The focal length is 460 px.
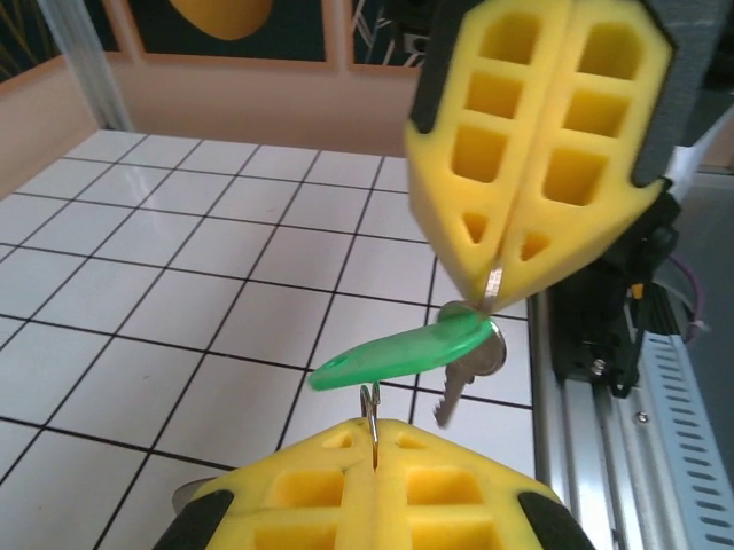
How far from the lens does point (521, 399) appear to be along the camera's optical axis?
0.388 m

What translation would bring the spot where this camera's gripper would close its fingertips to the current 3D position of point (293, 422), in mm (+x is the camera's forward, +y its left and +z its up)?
(283, 61, -86)

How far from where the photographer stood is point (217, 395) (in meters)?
0.396

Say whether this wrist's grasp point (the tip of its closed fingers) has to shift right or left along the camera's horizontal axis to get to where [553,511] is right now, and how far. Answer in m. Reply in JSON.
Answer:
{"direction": "right", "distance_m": 0.024}

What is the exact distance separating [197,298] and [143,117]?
506 mm

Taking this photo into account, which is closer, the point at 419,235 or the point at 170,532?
the point at 170,532

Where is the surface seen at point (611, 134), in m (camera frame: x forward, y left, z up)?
(0.091, -0.050, 0.029)

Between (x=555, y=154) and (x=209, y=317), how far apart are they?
0.425m

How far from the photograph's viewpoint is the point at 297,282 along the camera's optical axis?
49.6 cm

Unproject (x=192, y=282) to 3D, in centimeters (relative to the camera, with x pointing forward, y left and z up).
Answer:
(49.9, 19.0, -0.5)

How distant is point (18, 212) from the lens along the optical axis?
0.600 m

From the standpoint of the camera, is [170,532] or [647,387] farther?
[647,387]

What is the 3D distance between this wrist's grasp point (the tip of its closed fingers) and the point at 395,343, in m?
0.021

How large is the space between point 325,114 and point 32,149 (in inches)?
17.80

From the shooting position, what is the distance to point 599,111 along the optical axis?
8.9cm

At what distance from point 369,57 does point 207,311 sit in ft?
1.443

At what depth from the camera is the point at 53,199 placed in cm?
62.1

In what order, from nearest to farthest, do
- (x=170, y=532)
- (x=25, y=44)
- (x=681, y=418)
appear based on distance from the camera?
(x=170, y=532) < (x=681, y=418) < (x=25, y=44)

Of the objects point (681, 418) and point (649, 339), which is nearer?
point (681, 418)

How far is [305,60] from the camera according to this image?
68.3cm

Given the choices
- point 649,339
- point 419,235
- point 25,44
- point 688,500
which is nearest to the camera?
point 688,500

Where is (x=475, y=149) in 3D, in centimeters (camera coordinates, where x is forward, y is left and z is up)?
(9.5, -2.3, 2.7)

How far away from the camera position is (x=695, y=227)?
550 millimetres

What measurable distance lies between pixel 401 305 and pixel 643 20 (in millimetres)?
392

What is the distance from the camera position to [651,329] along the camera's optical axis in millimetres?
442

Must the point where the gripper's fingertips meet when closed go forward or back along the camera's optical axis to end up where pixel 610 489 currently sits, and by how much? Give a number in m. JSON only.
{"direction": "forward", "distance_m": 0.243}

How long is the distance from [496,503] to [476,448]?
1.054ft
